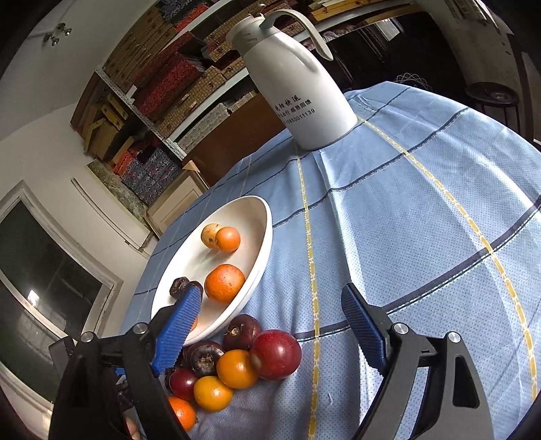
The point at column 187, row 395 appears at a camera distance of 14.6 centimetres.
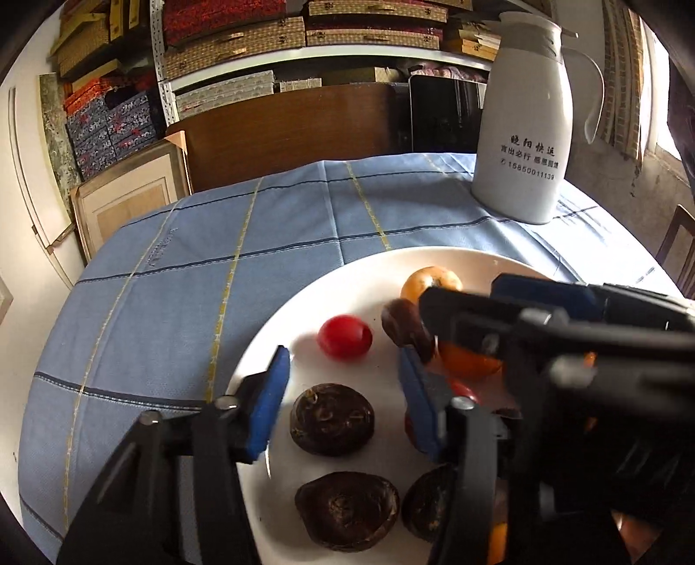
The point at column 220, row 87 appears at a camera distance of 71.8 centimetres.
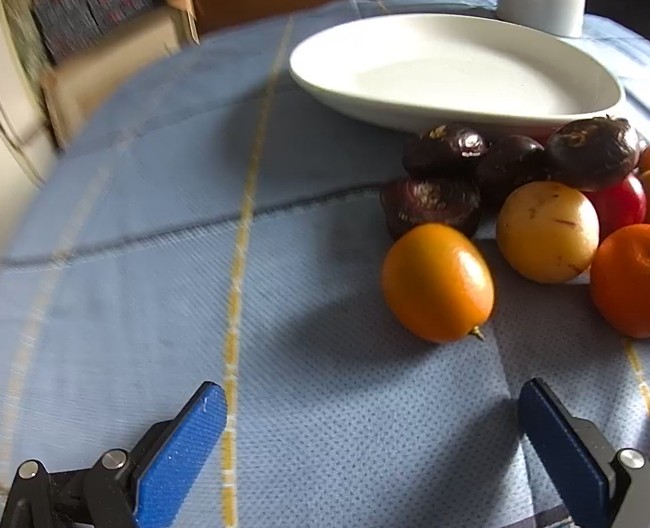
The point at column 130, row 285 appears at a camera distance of 16.9 centimetres.
